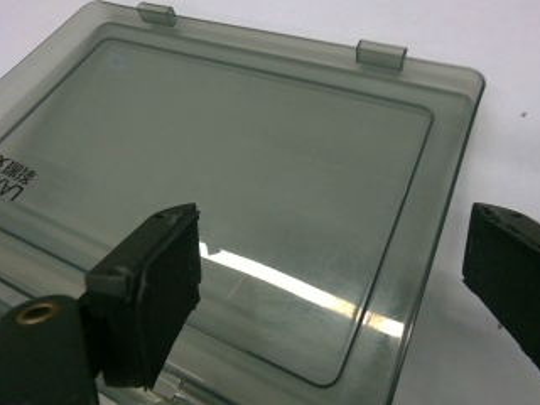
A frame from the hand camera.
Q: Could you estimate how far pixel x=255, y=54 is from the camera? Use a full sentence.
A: Pixel x=255, y=54 appears at a camera distance of 17.5 centimetres.
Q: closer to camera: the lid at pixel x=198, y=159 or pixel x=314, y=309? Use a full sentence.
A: Comparing the lid at pixel x=198, y=159 with pixel x=314, y=309, the nearer to the camera is pixel x=314, y=309.
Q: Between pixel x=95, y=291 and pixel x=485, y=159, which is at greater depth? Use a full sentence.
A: Checking pixel x=95, y=291 against pixel x=485, y=159, the farther from the camera turns out to be pixel x=485, y=159.
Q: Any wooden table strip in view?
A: no
